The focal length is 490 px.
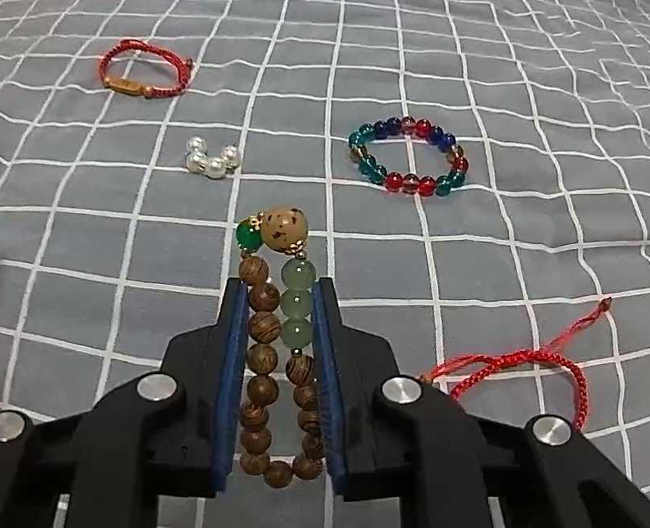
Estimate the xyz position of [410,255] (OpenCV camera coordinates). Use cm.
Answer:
(4.3, -0.4, 24.5)

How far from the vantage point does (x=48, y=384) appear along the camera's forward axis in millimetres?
195

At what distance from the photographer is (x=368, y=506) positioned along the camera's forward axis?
0.182 m

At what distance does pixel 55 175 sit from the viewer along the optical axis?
25.4 cm

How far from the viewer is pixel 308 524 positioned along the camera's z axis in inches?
6.95

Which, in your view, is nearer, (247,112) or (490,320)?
(490,320)

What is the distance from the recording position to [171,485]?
71 mm

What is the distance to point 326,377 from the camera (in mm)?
91

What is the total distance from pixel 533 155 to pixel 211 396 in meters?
0.278

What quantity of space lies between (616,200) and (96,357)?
30.6 centimetres

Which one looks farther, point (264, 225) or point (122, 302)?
point (122, 302)

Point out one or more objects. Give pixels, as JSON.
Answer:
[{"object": "wooden bead bracelet", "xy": [272, 373]}, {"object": "multicolour bead bracelet", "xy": [409, 155]}]

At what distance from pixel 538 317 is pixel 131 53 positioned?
32.9 centimetres

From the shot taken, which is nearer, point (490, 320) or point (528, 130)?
point (490, 320)

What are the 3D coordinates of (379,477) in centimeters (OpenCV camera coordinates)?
(0.9, 3.4, 7.3)

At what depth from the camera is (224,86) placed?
1.014ft

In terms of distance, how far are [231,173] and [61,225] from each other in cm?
9.9

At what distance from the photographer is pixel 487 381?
0.215 m
